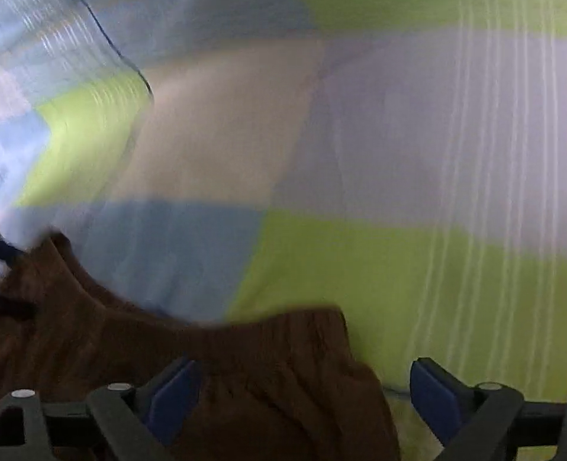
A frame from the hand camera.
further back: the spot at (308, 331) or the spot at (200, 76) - The spot at (200, 76).
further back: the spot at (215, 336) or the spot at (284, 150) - The spot at (284, 150).
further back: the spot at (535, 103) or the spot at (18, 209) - The spot at (18, 209).
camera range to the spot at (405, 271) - 196 millimeters.
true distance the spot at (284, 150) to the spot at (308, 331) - 130 millimeters.
